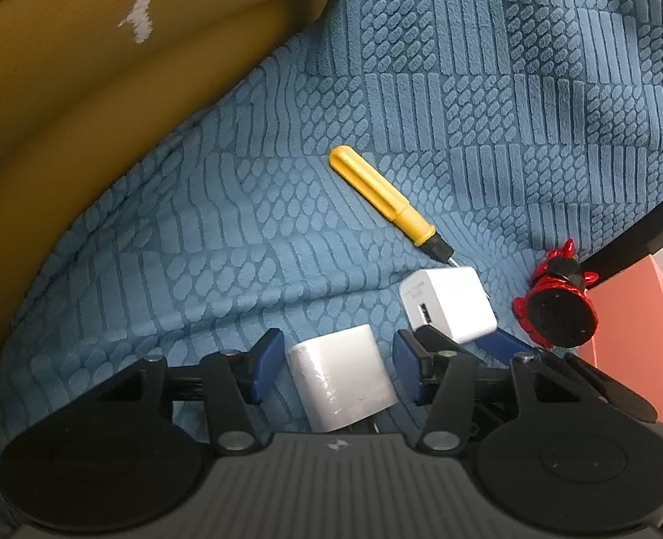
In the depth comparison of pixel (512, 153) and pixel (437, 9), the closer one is pixel (437, 9).
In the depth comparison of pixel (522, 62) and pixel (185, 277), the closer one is pixel (185, 277).
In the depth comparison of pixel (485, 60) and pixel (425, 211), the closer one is pixel (485, 60).
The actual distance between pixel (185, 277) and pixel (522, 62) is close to 29.2cm.
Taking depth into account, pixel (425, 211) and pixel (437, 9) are 17.4cm apart.
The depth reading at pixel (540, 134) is 25.3cm.
